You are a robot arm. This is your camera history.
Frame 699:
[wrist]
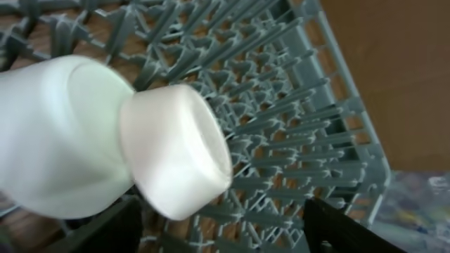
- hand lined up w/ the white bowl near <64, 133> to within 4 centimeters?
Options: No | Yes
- No
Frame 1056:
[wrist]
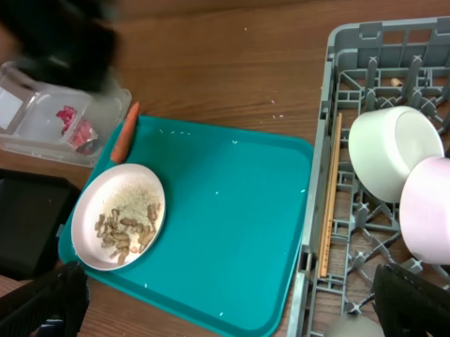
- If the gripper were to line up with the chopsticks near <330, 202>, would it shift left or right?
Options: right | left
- right
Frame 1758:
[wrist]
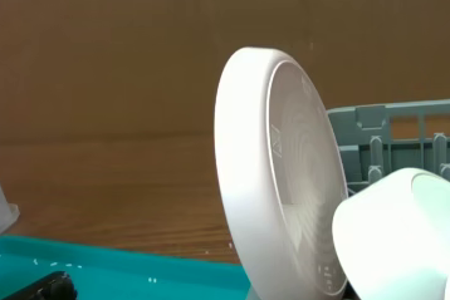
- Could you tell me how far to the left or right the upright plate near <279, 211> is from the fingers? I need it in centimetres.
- 0.4 centimeters right.
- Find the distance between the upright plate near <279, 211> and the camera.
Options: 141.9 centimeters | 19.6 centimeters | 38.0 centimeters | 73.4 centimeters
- 19.6 centimeters
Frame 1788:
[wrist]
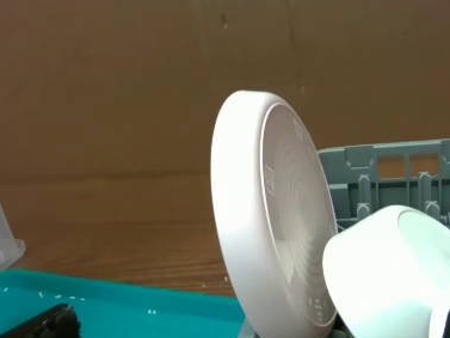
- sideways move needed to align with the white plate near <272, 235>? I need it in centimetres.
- 0.4 centimeters right.
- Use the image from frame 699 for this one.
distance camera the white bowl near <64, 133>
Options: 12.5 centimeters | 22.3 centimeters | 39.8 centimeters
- 12.5 centimeters
